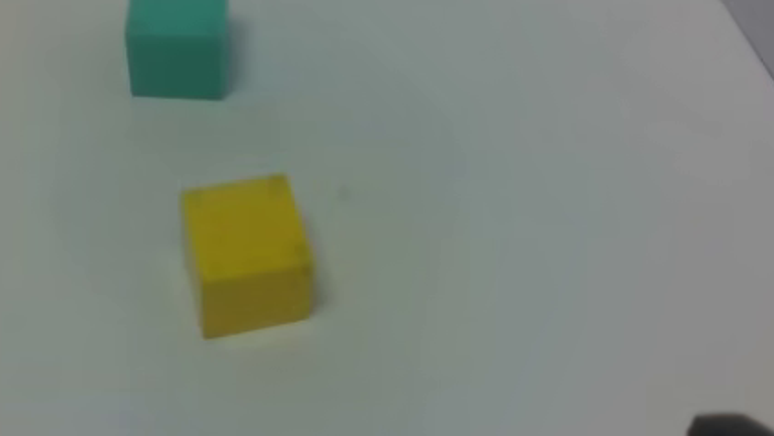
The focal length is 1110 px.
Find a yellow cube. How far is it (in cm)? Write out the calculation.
Location: (247, 253)
Edge pixels: (236, 182), (263, 326)
Size in pixels = √((263 − 236)² + (326 − 182)²) = 147 px
Physical size ≈ 5.5 cm
Distance = focal length × physical size / size in pixels = 1110 × 5.5 / 147 = 41.5 cm
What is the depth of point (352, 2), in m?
0.541
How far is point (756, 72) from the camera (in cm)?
51.8
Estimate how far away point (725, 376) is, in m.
0.412
